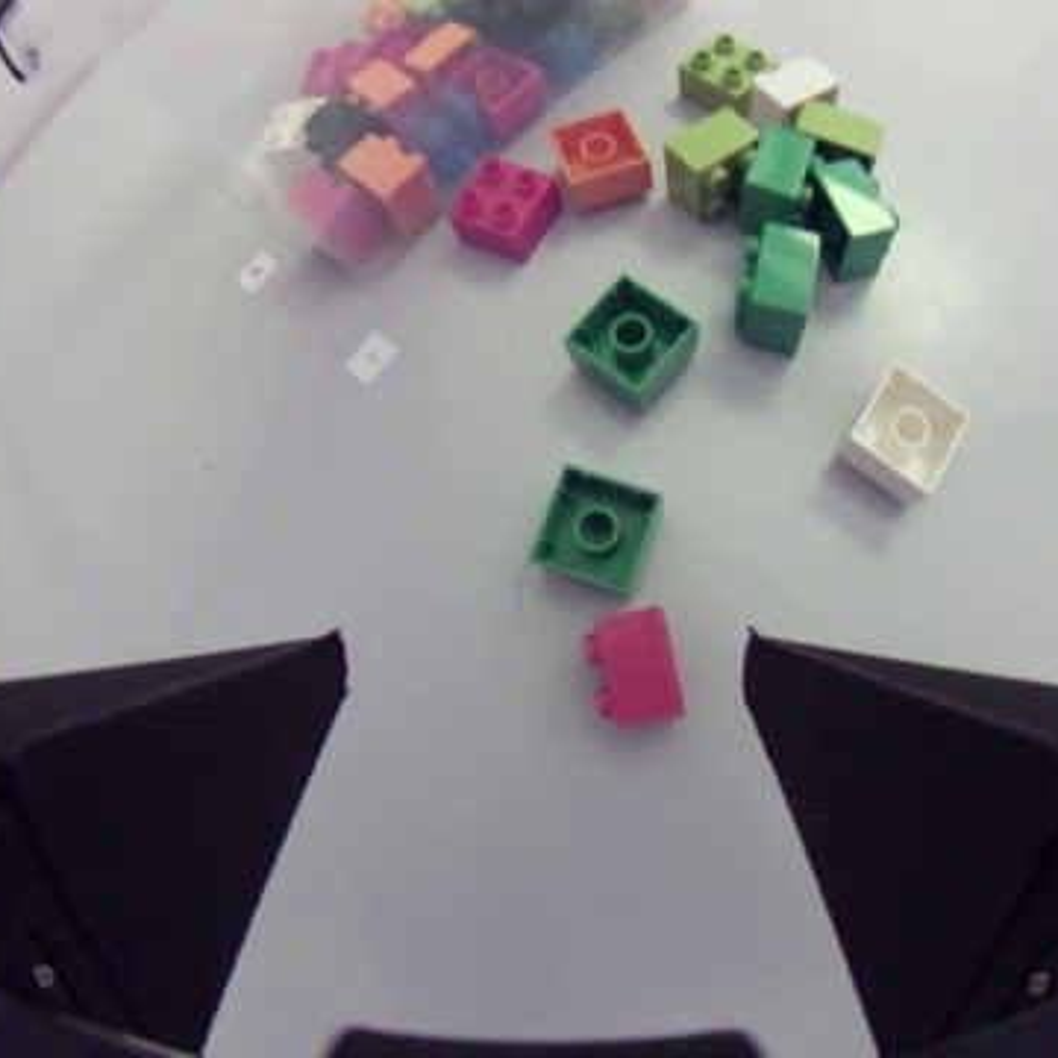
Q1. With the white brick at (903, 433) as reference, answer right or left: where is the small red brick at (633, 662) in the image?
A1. left

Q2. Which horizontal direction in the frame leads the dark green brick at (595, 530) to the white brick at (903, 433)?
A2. right

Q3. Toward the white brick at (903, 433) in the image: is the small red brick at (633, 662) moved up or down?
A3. up

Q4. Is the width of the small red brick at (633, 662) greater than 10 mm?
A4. yes

